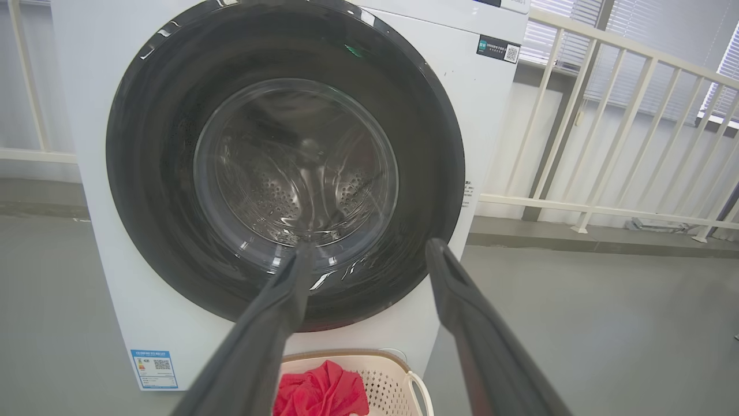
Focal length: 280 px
The z-distance from the camera to the surface at (609, 151) is 145 cm.
Of the basket @ (410, 378) and the door @ (150, 174), the one nearer the lens is the door.
Of the surface at (604, 357) and the surface at (109, 96), the more remote from the camera is the surface at (604, 357).
Comparing how far the surface at (608, 117) and the surface at (465, 75) are from the camera, the farther is the surface at (608, 117).
Looking through the camera, the surface at (644, 103) is about 138 cm away.
The surface at (552, 140) is at a depth of 146 cm.
